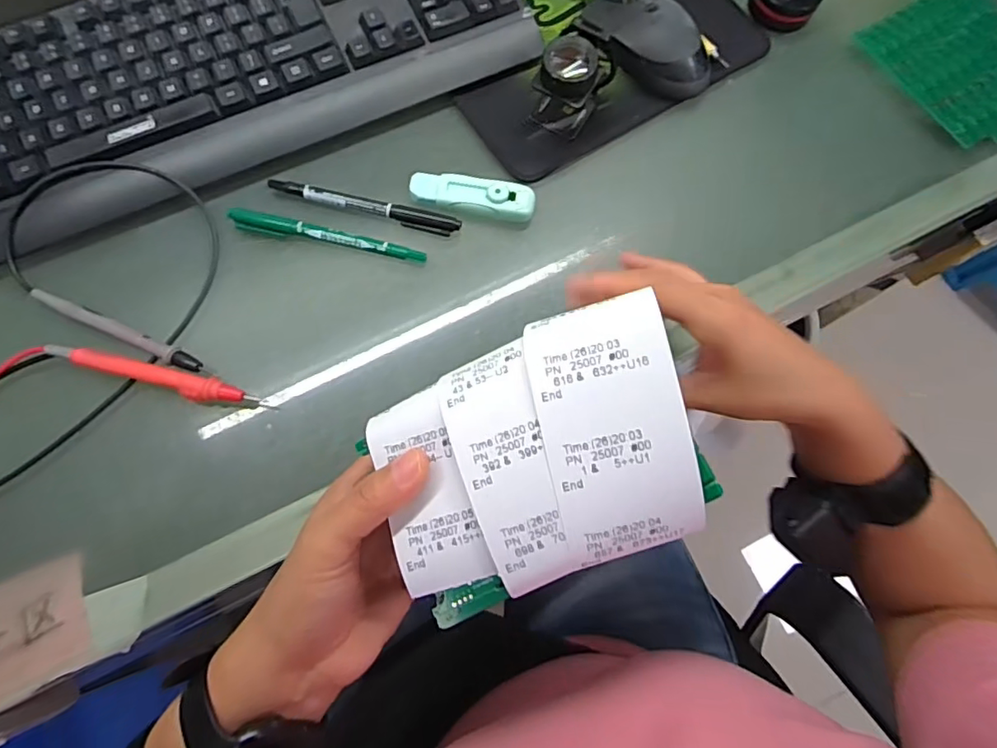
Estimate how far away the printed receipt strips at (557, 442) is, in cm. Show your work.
Edge pixels: (390, 519), (690, 427)
Actual size across the view ≈ 13.4 cm
Apparent size = √((690 − 390)² + (519 − 427)²) = 314 px
Focal length ≈ 550 px
Depth = focal length × actual size / apparent size = 550 × 13.4 / 314 = 23.5 cm
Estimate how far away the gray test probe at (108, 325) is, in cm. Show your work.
Edge pixels: (30, 294), (209, 372)
Actual size across the view ≈ 12.8 cm
Apparent size = √((209 − 30)² + (372 − 294)²) = 195 px
Depth = focal length × actual size / apparent size = 550 × 12.8 / 195 = 36.1 cm
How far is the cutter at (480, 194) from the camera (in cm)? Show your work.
Edge pixels: (408, 184), (535, 205)
Actual size across the view ≈ 9.1 cm
Apparent size = √((535 − 408)² + (205 − 184)²) = 129 px
Depth = focal length × actual size / apparent size = 550 × 9.1 / 129 = 38.8 cm
